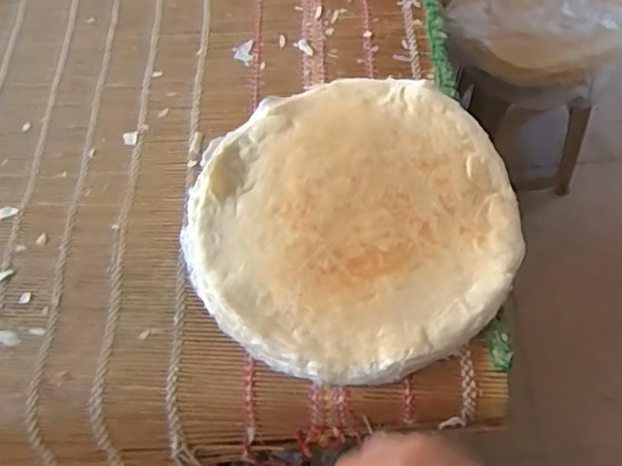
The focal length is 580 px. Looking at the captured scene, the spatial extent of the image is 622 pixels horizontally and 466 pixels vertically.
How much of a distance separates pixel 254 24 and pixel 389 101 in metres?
0.287

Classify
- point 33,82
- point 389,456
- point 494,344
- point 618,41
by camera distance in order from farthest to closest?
point 618,41 > point 33,82 > point 494,344 > point 389,456

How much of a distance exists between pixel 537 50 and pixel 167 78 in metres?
0.755

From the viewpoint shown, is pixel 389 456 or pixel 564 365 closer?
pixel 389 456

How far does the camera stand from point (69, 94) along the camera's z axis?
880 millimetres

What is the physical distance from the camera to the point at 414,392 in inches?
23.19

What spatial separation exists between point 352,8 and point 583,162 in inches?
43.51

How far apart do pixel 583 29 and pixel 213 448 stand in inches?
44.54

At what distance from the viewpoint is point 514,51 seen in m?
1.184

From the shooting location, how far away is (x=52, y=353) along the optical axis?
2.203 ft

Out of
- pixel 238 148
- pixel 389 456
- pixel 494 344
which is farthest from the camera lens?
pixel 238 148

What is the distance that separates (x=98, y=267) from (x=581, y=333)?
1.133 metres

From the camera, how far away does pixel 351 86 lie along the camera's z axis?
756 millimetres

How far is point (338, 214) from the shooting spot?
666 mm

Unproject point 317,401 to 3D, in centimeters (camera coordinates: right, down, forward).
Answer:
(0.9, 17.3, 59.4)

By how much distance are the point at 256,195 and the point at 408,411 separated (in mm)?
302

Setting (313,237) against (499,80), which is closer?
(313,237)

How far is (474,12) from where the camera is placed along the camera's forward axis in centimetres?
130.1

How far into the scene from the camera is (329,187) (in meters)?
0.680

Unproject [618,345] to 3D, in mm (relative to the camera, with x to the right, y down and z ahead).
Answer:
(750, 275, 1357)

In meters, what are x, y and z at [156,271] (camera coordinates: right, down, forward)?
(-0.181, 0.046, 0.703)

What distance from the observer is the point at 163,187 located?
763 mm
